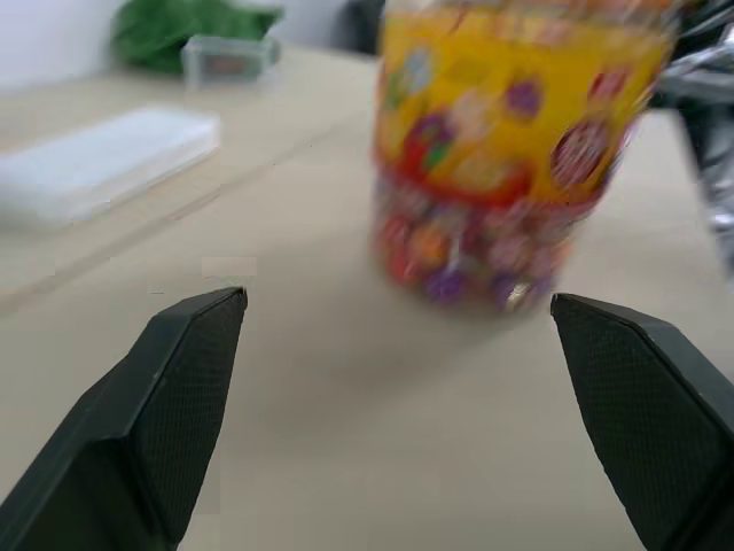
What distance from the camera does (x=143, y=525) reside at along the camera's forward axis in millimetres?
62

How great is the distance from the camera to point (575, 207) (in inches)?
8.61

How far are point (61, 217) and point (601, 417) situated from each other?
313 millimetres

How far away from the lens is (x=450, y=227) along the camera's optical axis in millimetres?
239

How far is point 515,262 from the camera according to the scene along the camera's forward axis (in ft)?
0.775

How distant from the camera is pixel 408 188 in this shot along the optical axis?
0.244 meters

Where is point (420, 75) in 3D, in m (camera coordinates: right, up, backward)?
(0.027, 0.095, -0.211)

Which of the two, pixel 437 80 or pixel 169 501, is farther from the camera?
pixel 437 80

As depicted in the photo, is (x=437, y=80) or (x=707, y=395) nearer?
(x=707, y=395)

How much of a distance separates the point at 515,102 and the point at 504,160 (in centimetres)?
2.6

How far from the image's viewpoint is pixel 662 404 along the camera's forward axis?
0.066m

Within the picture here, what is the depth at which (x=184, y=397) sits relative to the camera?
0.069 meters

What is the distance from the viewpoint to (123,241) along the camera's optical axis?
10.91 inches

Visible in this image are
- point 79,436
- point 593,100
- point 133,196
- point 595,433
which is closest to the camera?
point 79,436

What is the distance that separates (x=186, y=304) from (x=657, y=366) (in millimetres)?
78

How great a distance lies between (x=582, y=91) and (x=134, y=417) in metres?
0.200

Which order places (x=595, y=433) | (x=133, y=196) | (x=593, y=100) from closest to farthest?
(x=595, y=433) < (x=593, y=100) < (x=133, y=196)

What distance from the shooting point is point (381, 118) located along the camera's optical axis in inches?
9.75

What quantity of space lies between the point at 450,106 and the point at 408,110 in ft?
0.077

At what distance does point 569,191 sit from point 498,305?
0.073 m

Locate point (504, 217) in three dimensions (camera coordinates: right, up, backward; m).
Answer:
(0.070, 0.029, -0.224)

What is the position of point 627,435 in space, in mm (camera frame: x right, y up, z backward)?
(43, -26, -73)

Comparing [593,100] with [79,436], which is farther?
[593,100]
